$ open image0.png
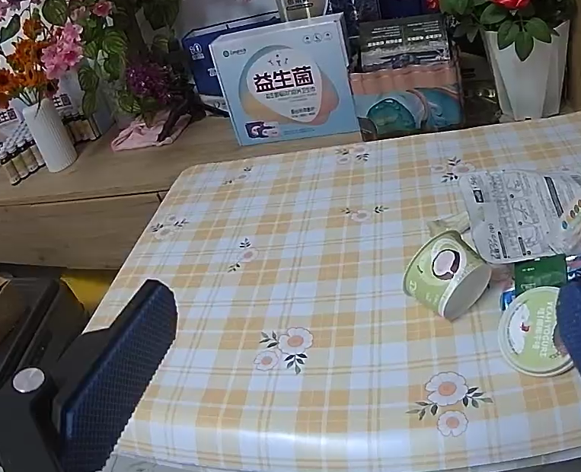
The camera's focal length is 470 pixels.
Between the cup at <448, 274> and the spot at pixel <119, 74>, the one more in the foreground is the cup at <448, 274>.
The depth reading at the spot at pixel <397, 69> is 76 cm.
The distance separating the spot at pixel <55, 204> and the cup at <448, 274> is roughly 102 cm.
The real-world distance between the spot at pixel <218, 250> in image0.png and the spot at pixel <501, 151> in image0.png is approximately 47 cm.
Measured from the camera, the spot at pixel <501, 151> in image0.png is 69 cm away.
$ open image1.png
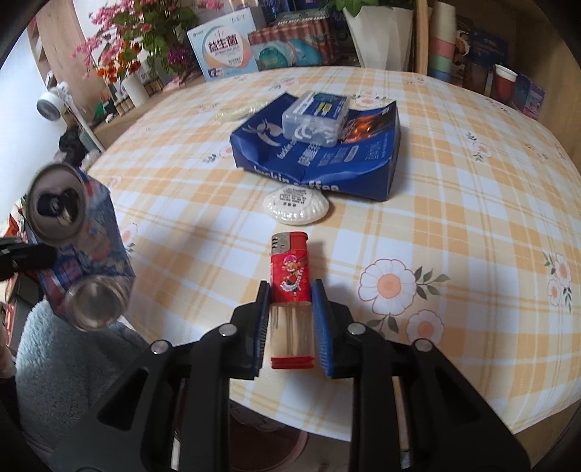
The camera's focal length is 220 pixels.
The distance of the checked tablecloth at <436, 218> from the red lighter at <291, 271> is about 12 cm.
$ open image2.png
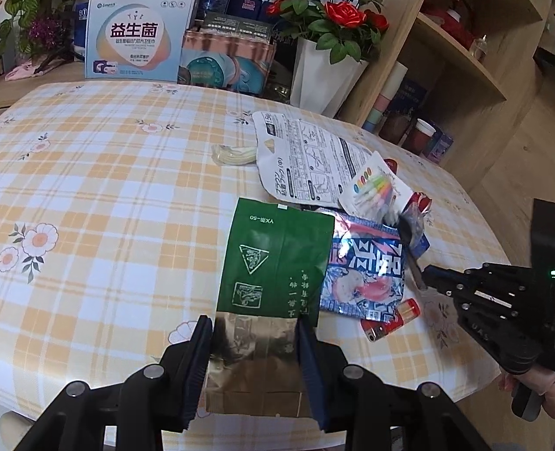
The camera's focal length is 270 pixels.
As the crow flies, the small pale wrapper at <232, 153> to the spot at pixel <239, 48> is 32 cm.
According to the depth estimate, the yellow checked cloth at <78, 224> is 20 cm from the camera.
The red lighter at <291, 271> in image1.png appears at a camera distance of 13 cm.
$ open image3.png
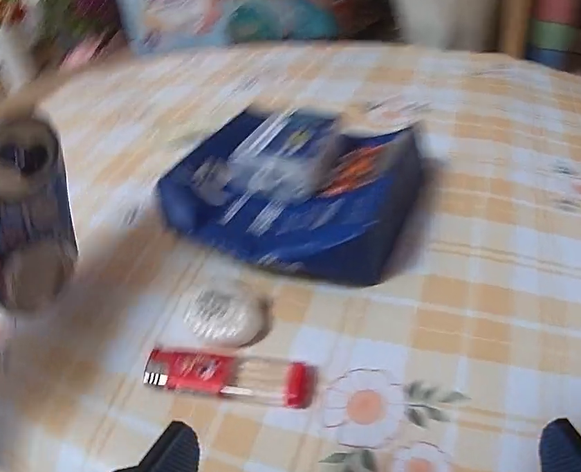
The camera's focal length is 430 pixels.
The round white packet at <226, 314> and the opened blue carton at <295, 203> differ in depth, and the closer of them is the round white packet.
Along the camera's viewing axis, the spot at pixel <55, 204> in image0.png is 111 cm out.
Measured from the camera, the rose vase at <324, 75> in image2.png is 54 cm away.
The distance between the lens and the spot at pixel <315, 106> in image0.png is 92 cm.
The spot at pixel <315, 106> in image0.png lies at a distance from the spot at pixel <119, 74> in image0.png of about 56 cm.
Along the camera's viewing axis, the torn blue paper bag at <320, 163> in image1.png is 18 cm out.
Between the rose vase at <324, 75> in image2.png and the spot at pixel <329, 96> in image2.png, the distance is 6 cm.
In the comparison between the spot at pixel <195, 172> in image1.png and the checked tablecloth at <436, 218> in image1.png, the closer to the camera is the checked tablecloth at <436, 218> in image1.png.
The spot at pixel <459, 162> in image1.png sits 18 cm from the camera.
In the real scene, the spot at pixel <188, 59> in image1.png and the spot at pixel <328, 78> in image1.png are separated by 84 cm, point to point.
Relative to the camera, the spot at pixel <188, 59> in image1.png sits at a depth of 73 cm.
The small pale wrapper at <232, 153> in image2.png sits 32 cm from the camera.
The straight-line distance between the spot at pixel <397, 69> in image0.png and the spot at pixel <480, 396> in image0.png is 57 cm.
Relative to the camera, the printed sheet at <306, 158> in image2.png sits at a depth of 27 cm.
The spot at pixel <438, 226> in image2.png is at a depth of 43 cm.
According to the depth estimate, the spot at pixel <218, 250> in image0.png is 68 cm from the camera.
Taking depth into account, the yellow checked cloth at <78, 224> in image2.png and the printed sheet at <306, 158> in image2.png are 23 cm apart.
